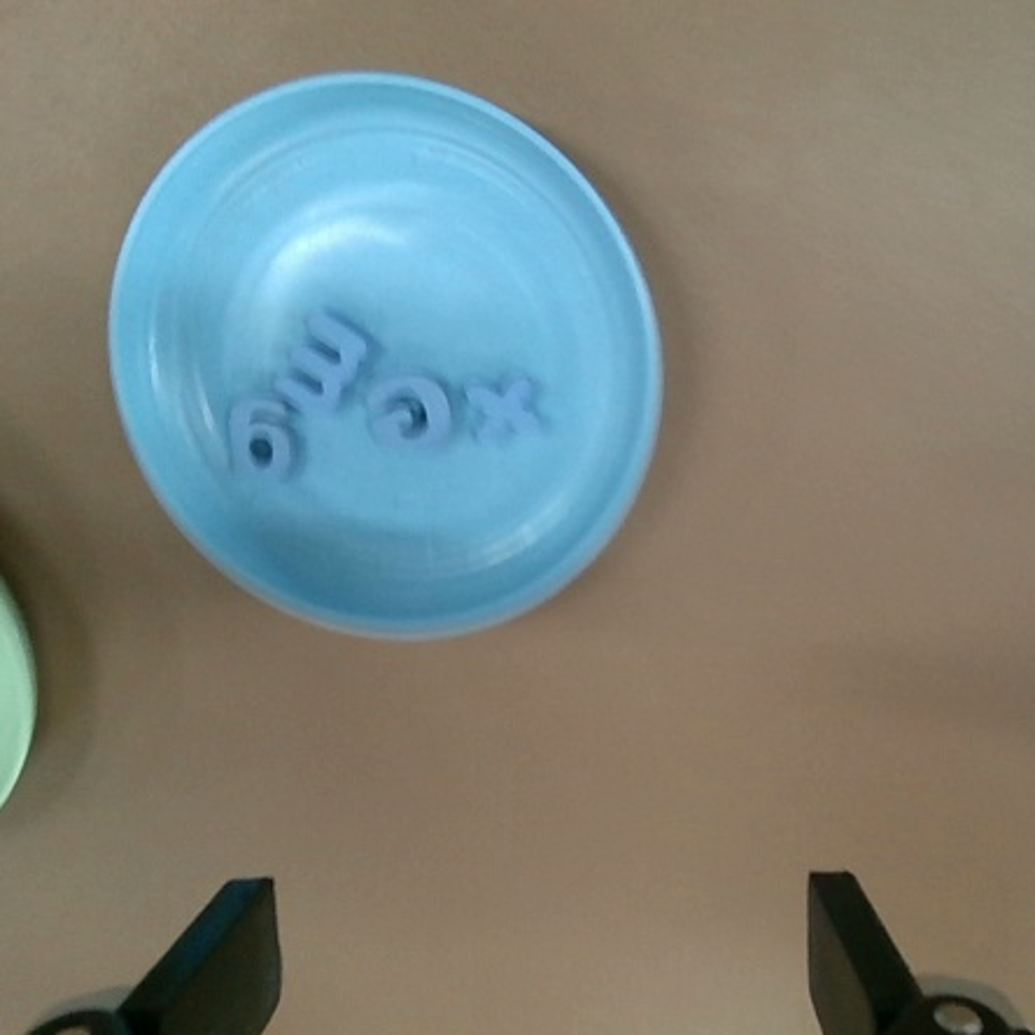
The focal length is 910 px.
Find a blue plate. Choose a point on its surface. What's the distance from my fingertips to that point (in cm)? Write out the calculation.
Where the fingertips would meet: pixel (542, 891), depth ≈ 16.4 cm
Blue plate: pixel (388, 336), depth ≈ 33.7 cm
Ahead = object depth − fingertip depth = 33.7 − 16.4 = 17.3 cm
Right of the fingertips ≈ -6.9 cm
Down from the fingertips ≈ -14.4 cm
Straight-line distance = √(ahead² + right² + down²) = √(17.3² + (-6.9)² + (-14.4)²) = 23.5 cm
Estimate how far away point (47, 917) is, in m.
0.44
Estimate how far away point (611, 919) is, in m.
0.43
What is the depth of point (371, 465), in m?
0.35
